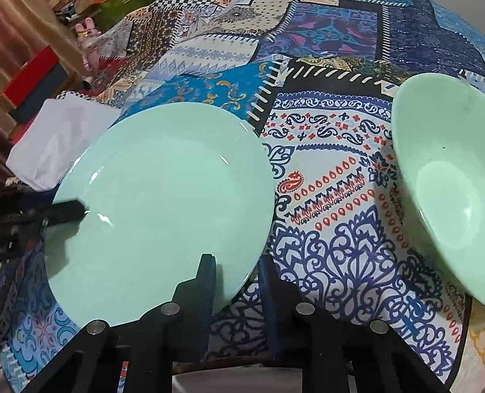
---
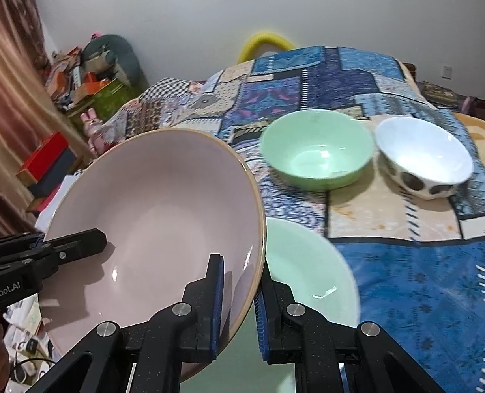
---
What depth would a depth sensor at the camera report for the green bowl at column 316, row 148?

347mm

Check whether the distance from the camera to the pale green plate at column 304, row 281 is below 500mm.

yes

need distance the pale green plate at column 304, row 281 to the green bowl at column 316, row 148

212mm

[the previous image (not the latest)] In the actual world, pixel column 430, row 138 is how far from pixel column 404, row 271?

90mm

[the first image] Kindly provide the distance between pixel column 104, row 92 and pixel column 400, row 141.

636mm

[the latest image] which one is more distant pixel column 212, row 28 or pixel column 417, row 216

pixel column 212, row 28

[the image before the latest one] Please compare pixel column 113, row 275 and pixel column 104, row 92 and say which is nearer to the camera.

pixel column 113, row 275

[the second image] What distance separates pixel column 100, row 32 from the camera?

1320mm

